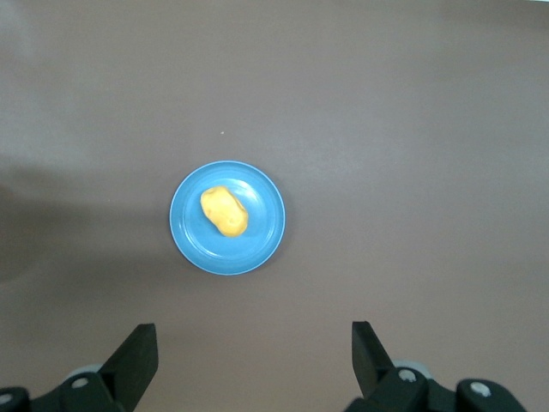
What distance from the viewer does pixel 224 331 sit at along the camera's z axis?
605 millimetres

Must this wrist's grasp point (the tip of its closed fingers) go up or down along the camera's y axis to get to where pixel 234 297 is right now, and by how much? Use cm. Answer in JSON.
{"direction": "down", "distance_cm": 10.3}

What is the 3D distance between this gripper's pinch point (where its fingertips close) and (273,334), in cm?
47.8

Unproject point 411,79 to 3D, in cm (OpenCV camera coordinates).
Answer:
(23.8, -22.7, 58.4)

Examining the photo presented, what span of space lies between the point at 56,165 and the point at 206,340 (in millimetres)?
406

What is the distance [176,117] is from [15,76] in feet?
0.901

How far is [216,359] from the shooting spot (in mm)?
609

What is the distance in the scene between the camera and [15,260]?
57.8 cm

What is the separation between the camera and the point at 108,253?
23.04 inches

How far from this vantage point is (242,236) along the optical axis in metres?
0.584

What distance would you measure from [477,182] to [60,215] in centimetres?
74.9

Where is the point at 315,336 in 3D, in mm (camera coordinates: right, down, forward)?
(71, 238, 613)

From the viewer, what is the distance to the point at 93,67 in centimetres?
56.0

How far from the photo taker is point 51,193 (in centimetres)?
57.2

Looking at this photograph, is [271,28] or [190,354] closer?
[271,28]

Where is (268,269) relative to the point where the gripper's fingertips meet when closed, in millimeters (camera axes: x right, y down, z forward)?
(-5, 51, 436)

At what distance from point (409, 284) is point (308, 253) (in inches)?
7.82

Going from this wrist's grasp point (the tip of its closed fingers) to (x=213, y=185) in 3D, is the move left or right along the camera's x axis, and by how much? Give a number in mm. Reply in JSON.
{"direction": "left", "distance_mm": 99}

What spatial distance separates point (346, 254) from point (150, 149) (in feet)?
1.293

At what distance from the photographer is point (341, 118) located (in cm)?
58.4

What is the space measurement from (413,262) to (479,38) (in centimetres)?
41.7

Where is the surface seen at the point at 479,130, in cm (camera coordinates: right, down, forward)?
(36.6, -14.0, 59.6)

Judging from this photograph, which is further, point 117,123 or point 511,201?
point 511,201

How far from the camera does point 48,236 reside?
0.578 meters

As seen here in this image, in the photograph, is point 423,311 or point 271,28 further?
point 423,311
